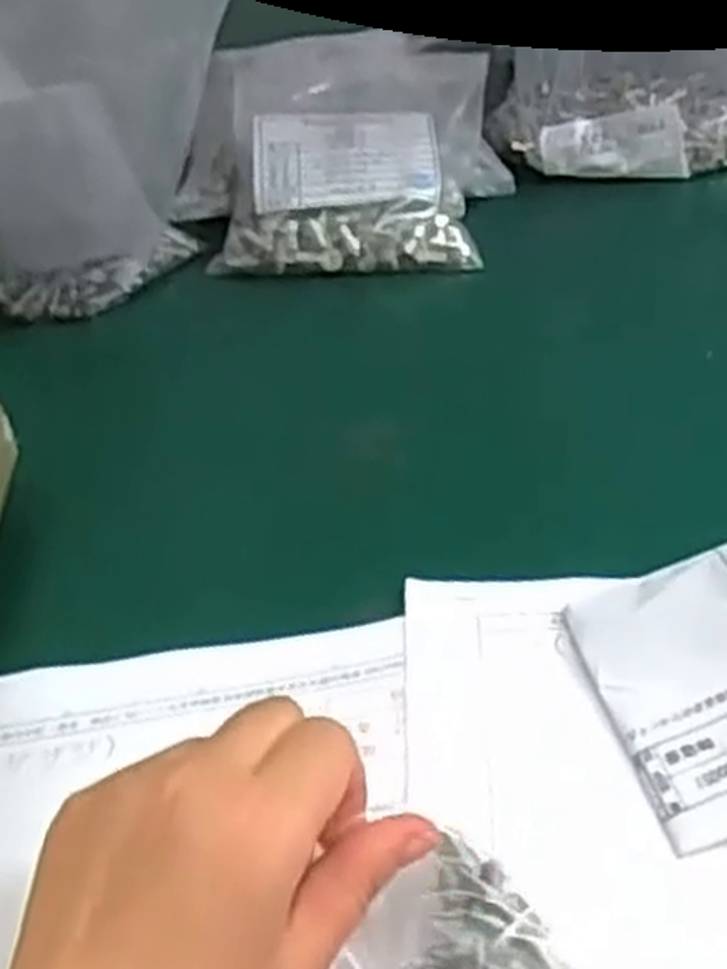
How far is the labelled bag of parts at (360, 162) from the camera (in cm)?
67.5
